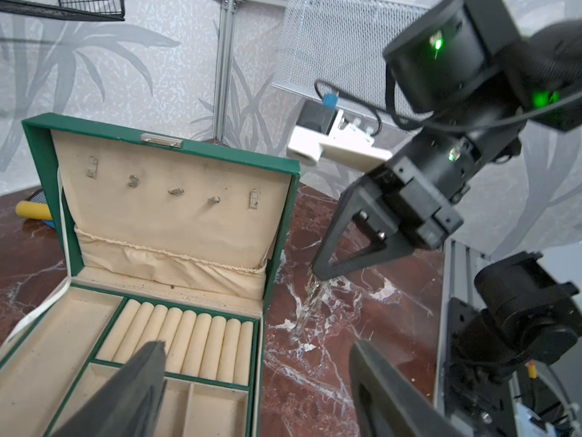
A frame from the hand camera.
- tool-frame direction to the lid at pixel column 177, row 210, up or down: down
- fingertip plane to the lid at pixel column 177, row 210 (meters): 0.193
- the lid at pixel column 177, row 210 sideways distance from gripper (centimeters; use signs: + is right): -8.8
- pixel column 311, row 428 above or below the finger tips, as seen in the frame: below
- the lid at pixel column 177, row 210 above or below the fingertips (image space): above
